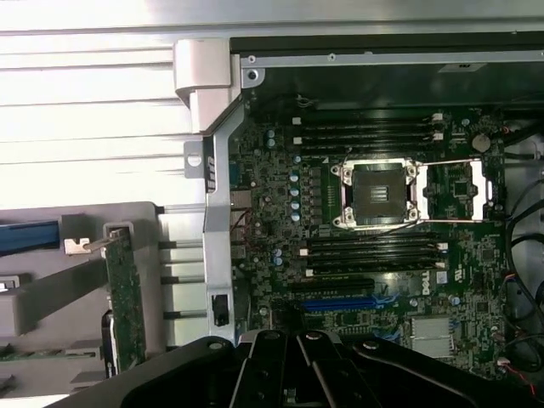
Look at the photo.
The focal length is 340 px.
- Find the distance between pixel (65, 66) and the camera.
Options: 36.6 centimeters | 11.5 centimeters | 20.5 centimeters | 6.4 centimeters
- 36.6 centimeters
- Please verify whether the lens is less than 20 centimeters from pixel (48, 211).
Options: No | Yes
- No
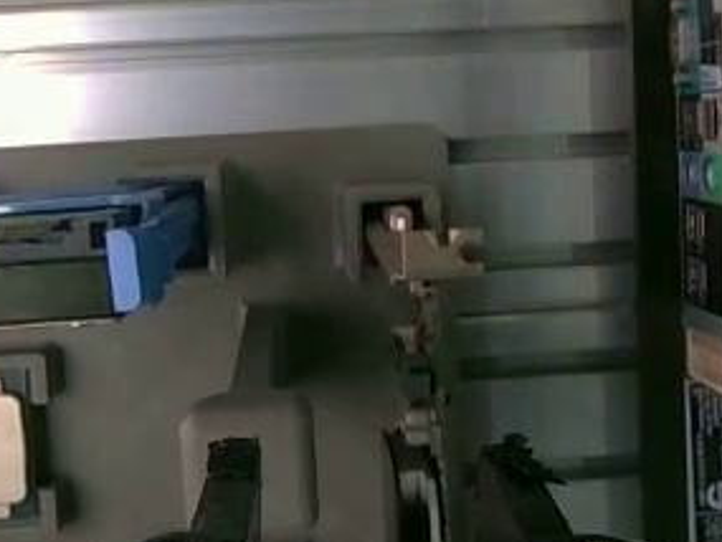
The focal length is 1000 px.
- Find the distance between pixel (647, 21) and the camera.
Options: 50.8 centimeters | 76.0 centimeters | 22.8 centimeters | 34.0 centimeters
- 34.0 centimeters
- Please verify whether the lens is less than 88 centimeters from pixel (112, 406).
Options: No | Yes
- Yes
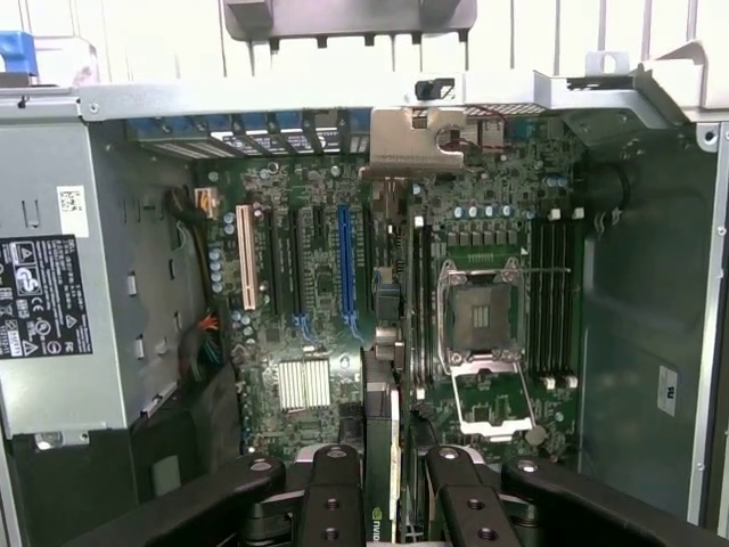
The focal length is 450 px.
- Find the distance between pixel (84, 437) and the camera.
Options: 11.4 centimeters | 52.7 centimeters | 113.2 centimeters | 24.5 centimeters
- 24.5 centimeters
- Please verify whether the lens is less than 24 centimeters from pixel (475, 375).
Options: No | Yes
- No
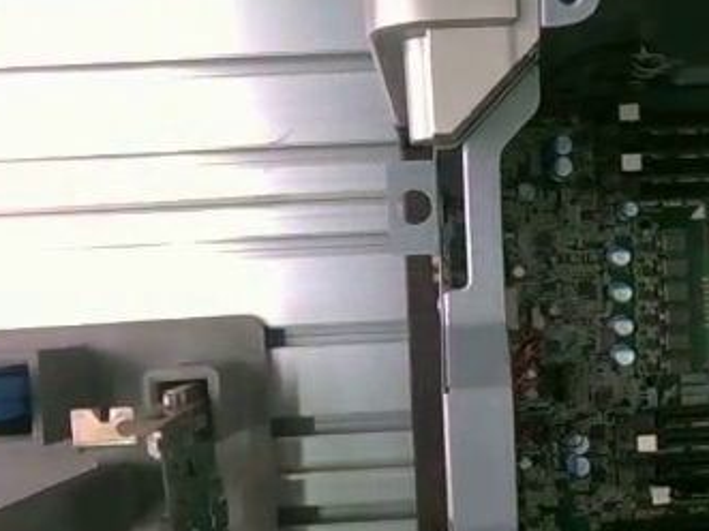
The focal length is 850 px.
- Find the distance between pixel (168, 144) and the camera.
Options: 39.2 centimeters | 21.5 centimeters
- 39.2 centimeters
- Please verify whether the lens is less than 26 centimeters from pixel (333, 161).
Options: No | Yes
- No
